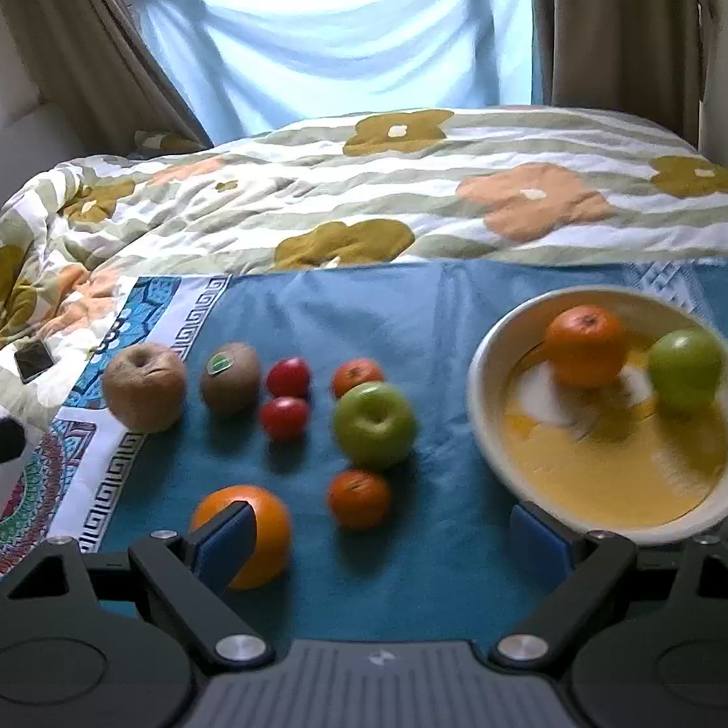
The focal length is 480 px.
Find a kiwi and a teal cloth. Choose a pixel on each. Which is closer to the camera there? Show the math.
Kiwi: pixel (230, 385), depth ≈ 33.5 cm
Teal cloth: pixel (438, 308), depth ≈ 39.1 cm
Comparison: 33.5 < 39.1
Closer to the camera: kiwi
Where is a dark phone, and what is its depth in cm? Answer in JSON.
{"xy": [33, 360], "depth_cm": 79.4}
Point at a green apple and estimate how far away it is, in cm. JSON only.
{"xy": [685, 367], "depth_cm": 25.5}
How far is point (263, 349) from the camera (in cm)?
39.8
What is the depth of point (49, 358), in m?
0.79
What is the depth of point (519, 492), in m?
0.24
